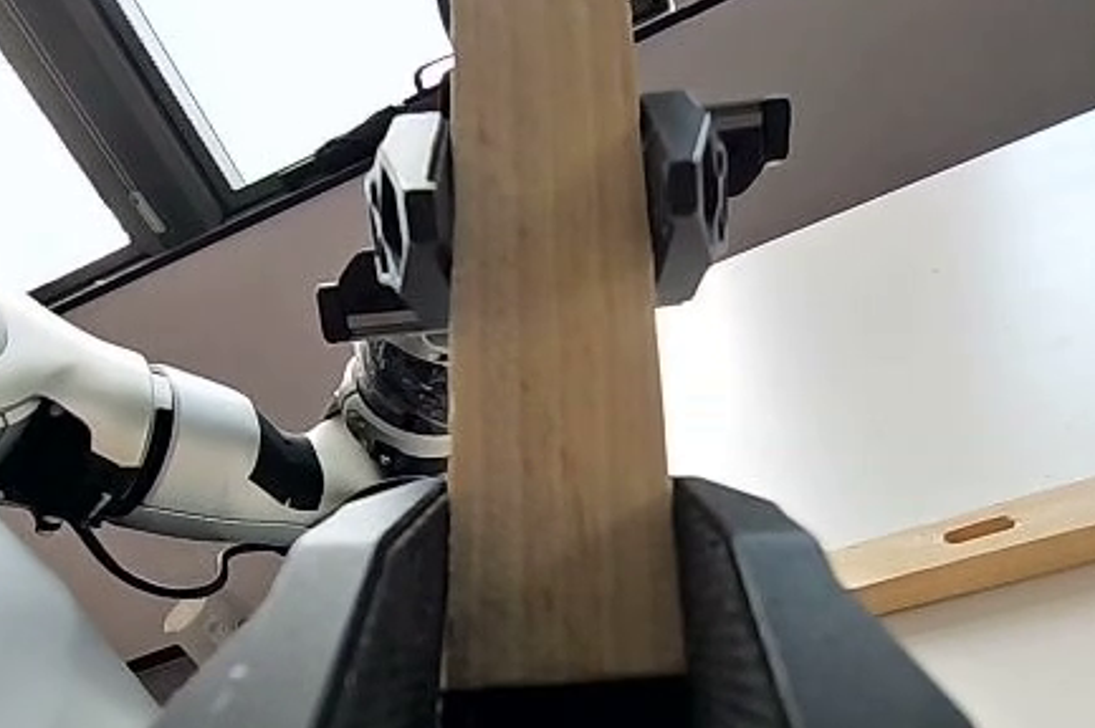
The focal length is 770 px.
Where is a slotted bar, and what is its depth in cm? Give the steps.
Pixel: (1045, 519)
Edge pixels: (1042, 490), (1063, 569)
Size in the image = √((1063 − 1042)² + (569 − 490)²) = 82 px
True size ≈ 3.9 cm
Depth = focal length × true size / size in the image = 770 × 3.9 / 82 = 36.6 cm
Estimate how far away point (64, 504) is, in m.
0.35
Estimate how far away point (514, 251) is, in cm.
11.5
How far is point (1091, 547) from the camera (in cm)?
34.0
